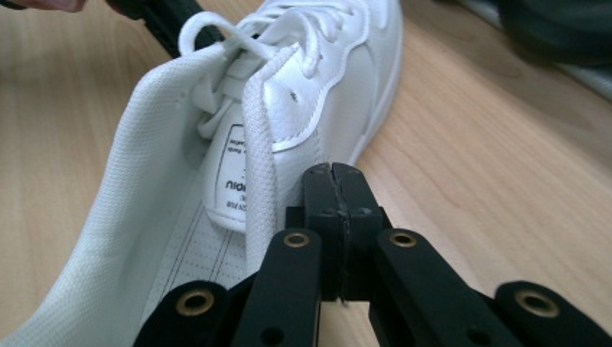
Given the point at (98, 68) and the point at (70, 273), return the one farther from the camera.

The point at (98, 68).

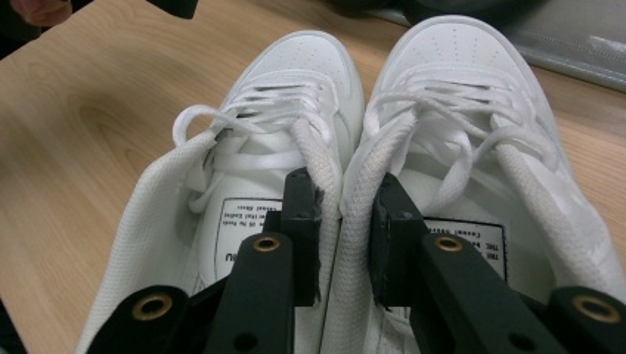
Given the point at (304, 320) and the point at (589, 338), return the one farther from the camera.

The point at (304, 320).

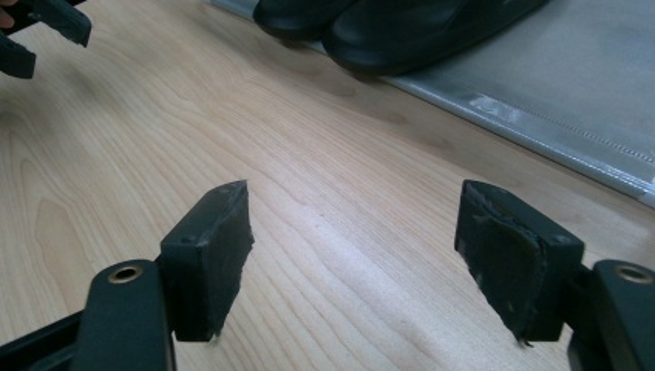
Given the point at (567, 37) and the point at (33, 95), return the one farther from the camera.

The point at (33, 95).

